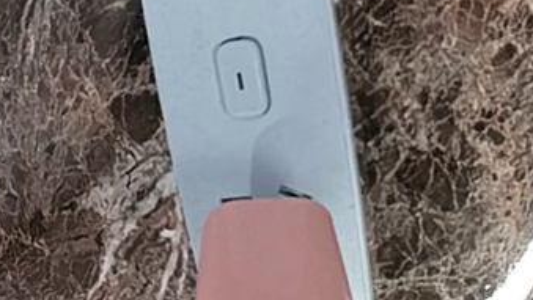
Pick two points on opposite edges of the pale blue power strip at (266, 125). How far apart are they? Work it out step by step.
Real size: about 4.3 cm
Edge pixels: (169, 141), (349, 113)
Apparent size = sqrt((349 - 169)^2 + (141 - 113)^2) = 182 px
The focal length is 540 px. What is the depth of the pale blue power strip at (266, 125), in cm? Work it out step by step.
Depth = focal length * real size / apparent size = 540 * 4.3 / 182 = 12.8 cm
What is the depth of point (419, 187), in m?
0.15
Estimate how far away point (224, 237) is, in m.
0.10
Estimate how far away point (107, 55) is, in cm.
15.7
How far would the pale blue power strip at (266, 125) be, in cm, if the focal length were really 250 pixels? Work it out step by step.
Depth = focal length * real size / apparent size = 250 * 4.3 / 182 = 5.9 cm
